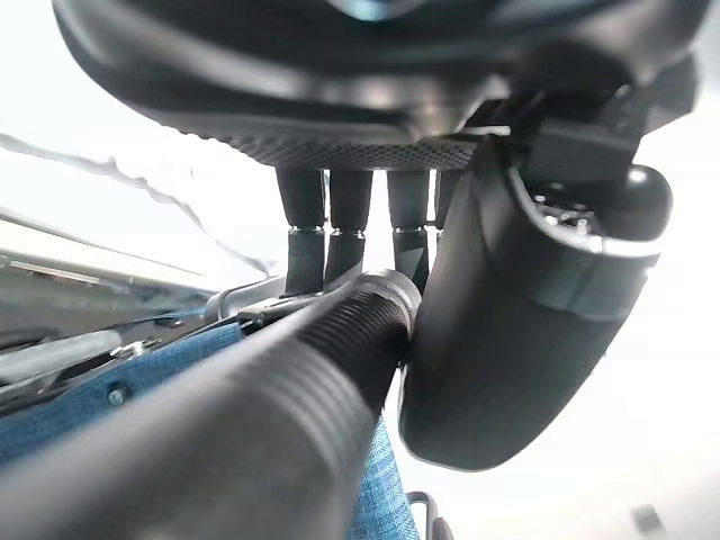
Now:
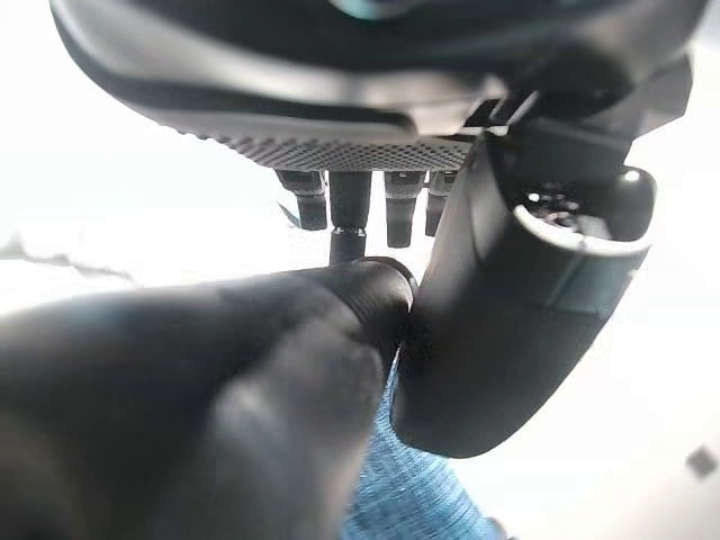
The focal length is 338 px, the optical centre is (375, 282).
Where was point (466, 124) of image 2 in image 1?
on the gripper
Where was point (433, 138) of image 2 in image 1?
on the gripper
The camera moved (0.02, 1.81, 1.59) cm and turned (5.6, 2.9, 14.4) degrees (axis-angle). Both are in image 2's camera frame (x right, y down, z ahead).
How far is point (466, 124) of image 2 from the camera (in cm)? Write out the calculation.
Match in image 1: it moves with the camera, so can't triangulate
Estimated depth ≈ 6.0 cm
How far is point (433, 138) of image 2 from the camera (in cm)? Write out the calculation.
Match in image 1: it moves with the camera, so can't triangulate
Estimated depth ≈ 6.7 cm
